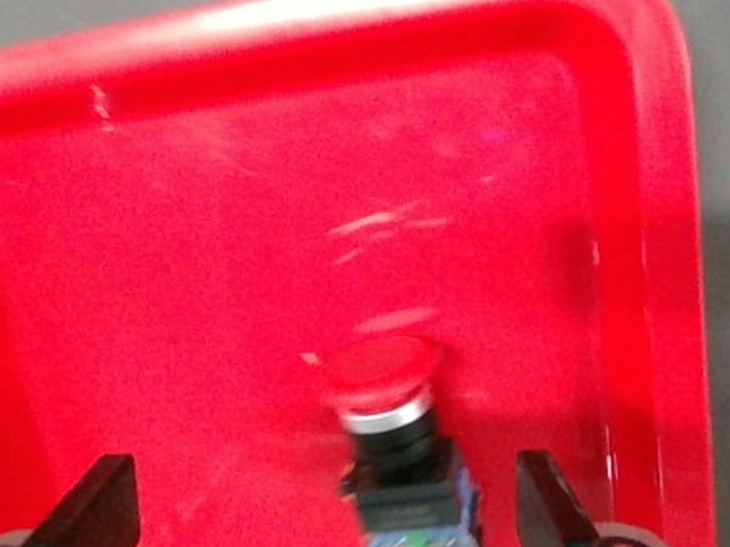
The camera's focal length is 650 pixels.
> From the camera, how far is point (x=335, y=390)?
approximately 0.213 m
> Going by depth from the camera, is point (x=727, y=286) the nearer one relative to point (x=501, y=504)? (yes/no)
yes
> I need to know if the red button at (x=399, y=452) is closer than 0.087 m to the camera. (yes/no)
no
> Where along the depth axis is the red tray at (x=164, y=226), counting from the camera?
approximately 0.228 m
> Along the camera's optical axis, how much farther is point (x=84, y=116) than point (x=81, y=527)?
approximately 0.099 m
